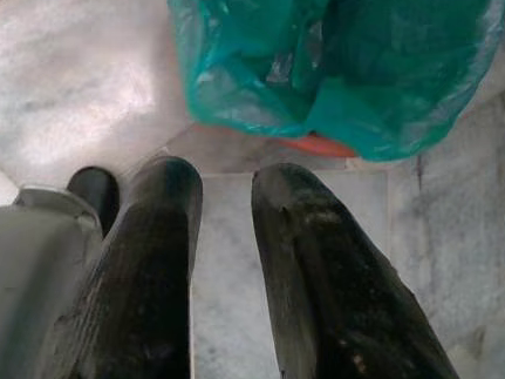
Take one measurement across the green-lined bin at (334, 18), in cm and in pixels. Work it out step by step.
Physical size ~ 25.5 cm
Endpoints: (172, 18), (503, 18)
Size in the image = 503 - 172 = 331 px
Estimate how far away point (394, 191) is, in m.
0.68
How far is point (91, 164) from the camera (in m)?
0.61
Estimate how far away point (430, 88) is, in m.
0.39
